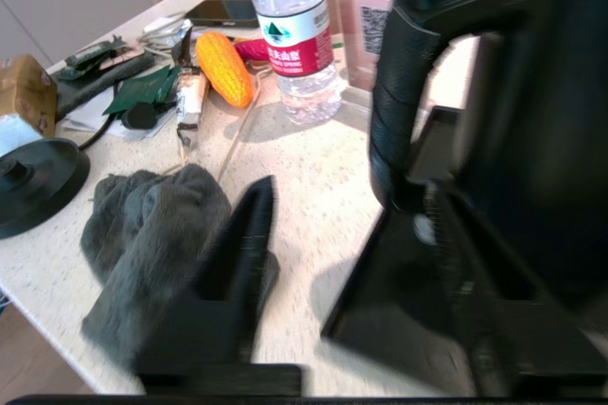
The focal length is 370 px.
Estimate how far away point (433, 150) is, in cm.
33.1
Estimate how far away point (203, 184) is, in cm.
29.9
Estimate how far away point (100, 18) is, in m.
1.569
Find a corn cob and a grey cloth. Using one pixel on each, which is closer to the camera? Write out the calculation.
Corn cob: pixel (224, 68), depth ~ 41.8 cm
Grey cloth: pixel (146, 235), depth ~ 25.0 cm
Depths: 25.0 < 41.8
Answer: grey cloth
